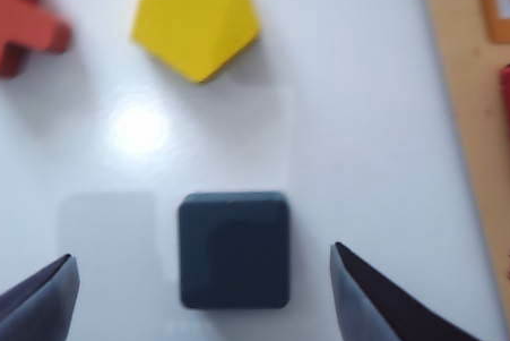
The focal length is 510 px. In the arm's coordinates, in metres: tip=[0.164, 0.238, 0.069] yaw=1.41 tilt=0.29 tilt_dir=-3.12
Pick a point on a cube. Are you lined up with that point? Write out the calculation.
Cube: at (232, 232)
Where the gripper would land: (205, 249)
Offset right in the image ≈ 0.007 m
Offset up in the image ≈ 0.005 m
Image right, in the arm's axes = (cos(yaw), sin(yaw)) = (cos(1.41), sin(1.41)) = (0.160, 0.987)
Image up, in the arm's axes = (-sin(yaw), cos(yaw)) = (-0.987, 0.160)
Move = offset right * image right + offset up * image up = 0.007 * (0.160, 0.987) + 0.005 * (-0.987, 0.160) = (-0.004, 0.008) m
Goal = tip + move = (0.164, 0.238) + (-0.004, 0.008) = (0.160, 0.246) m
Length of the move = sqrt((-0.004)^2 + 0.008^2) = 0.009 m
Lined up (within 0.02 m)? 0.009 < 0.02, so yes
